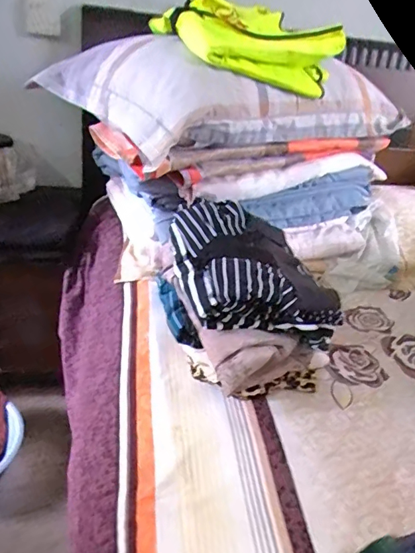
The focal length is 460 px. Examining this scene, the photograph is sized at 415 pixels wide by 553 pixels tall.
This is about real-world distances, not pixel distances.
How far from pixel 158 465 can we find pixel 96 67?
747mm

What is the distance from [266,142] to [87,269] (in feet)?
1.734

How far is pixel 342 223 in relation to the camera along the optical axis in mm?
1121

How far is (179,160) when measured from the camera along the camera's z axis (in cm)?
81.3

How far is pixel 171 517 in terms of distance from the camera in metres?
0.547

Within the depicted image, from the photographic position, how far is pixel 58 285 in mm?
1224

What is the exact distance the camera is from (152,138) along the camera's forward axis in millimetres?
712

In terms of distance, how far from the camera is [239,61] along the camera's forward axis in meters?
0.797

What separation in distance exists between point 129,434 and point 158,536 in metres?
0.146

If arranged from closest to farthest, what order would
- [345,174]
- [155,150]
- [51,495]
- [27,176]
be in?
1. [155,150]
2. [345,174]
3. [51,495]
4. [27,176]

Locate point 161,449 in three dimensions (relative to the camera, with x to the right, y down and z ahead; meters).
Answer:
(-0.062, 0.233, 0.619)

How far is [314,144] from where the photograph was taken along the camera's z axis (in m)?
0.973

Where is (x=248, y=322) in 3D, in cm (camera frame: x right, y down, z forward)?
(5.9, 6.6, 67.2)

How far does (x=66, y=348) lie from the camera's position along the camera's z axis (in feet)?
3.736

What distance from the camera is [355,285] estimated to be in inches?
40.11

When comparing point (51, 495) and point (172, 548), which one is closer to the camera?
point (172, 548)

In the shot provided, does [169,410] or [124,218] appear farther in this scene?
[124,218]

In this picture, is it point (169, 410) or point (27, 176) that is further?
point (27, 176)

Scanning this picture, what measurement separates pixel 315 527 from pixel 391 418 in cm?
25.0

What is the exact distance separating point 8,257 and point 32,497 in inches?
24.88

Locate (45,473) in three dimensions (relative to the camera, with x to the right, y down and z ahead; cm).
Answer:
(-44.0, 53.4, 123.4)

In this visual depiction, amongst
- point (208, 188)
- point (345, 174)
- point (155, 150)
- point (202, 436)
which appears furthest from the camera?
point (345, 174)

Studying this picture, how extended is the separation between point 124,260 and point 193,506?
22.35 inches
